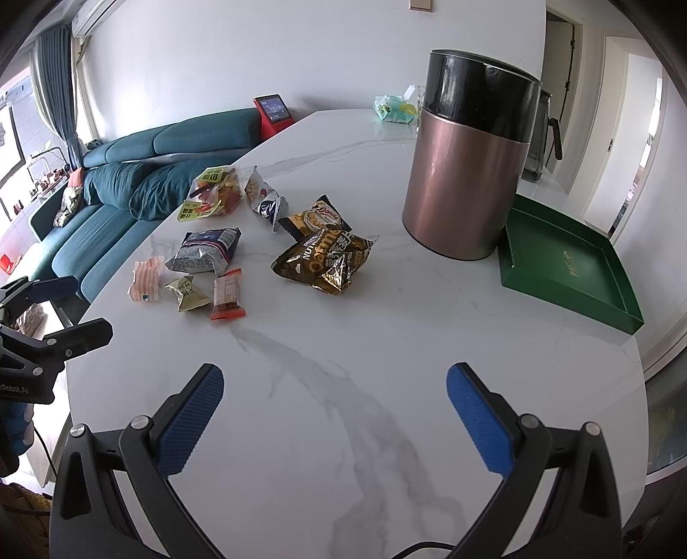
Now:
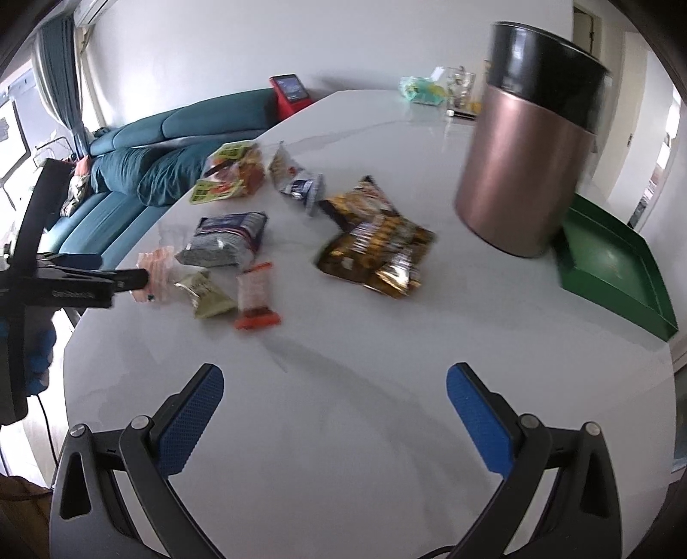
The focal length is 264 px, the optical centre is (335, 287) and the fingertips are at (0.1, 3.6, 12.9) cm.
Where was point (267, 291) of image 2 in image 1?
[237, 291]
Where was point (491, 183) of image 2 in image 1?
[430, 197]
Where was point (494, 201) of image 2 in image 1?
[433, 212]
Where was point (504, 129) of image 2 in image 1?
[438, 148]
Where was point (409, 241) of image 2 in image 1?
[345, 249]
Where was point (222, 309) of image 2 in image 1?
[200, 304]
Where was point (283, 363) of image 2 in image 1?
[247, 347]
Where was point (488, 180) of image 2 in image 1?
[427, 195]
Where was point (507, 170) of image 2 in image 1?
[443, 185]
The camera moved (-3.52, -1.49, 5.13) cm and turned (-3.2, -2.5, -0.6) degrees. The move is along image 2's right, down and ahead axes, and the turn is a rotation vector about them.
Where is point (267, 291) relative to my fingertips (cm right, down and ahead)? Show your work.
Same point in image 1: (237, 291)
Lens distortion: too large to triangulate
Estimated depth ≈ 21.4 cm
Right of the camera = (x - centre x) * depth / focal length = (267 - 335) * 21.4 / 264 = -5.5 cm
Down from the camera = (y - centre y) * depth / focal length = (291 - 287) * 21.4 / 264 = 0.3 cm
Offset = (right, down, depth) - fingertips = (-5.5, 0.3, 21.4) - (0.1, 3.6, 12.9) = (-5.6, -3.3, 8.5) cm
Between the fingers? no
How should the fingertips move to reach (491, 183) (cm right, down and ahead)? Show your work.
Same point in image 1: (430, 197)
Lens distortion: too large to triangulate
Estimated depth ≈ 21.4 cm
Right of the camera ≈ 15.5 cm
Down from the camera ≈ -10.3 cm
Offset = (right, down, depth) - fingertips = (15.5, -10.3, 21.4) - (0.1, 3.6, 12.9) = (15.4, -13.9, 8.5) cm
Between the fingers? no
